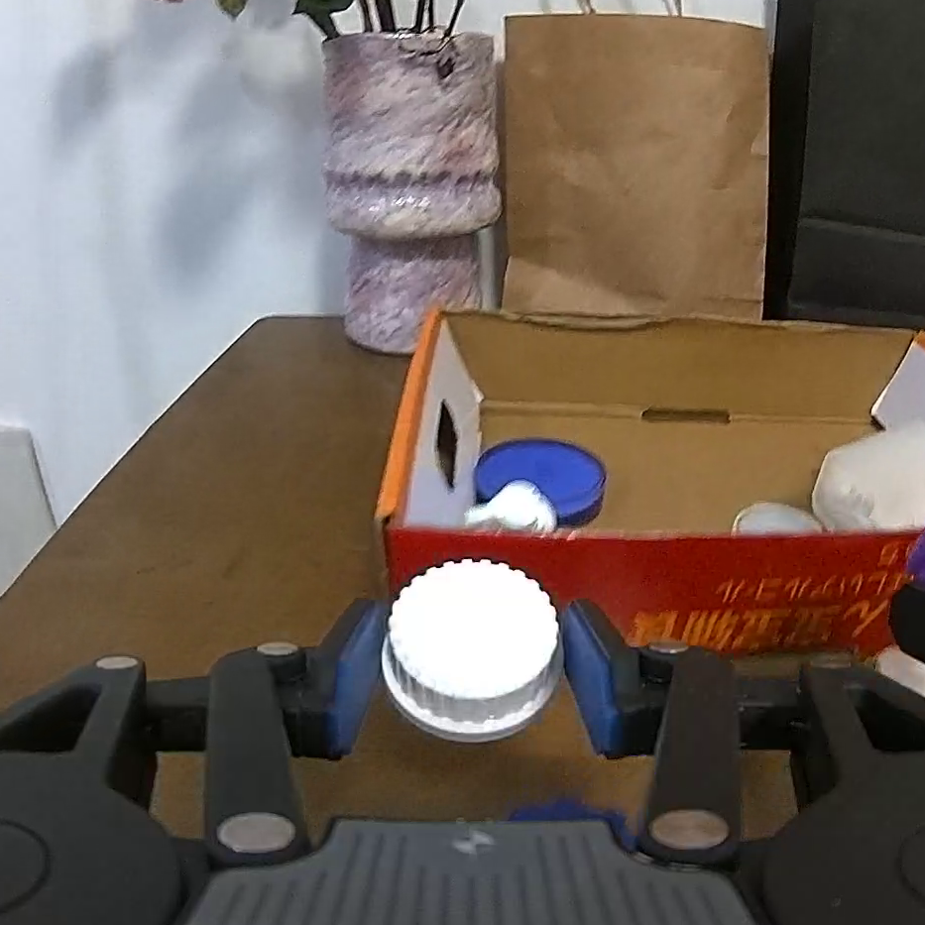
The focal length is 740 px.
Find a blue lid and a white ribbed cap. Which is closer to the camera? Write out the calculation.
Blue lid: pixel (559, 468), depth ≈ 37.9 cm
White ribbed cap: pixel (471, 661), depth ≈ 13.5 cm
Depths: 13.5 < 37.9
Closer to the camera: white ribbed cap
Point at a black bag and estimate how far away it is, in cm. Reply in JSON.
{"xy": [923, 106], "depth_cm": 42.5}
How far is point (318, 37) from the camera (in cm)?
55.2
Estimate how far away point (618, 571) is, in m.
0.245
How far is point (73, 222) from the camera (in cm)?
64.9
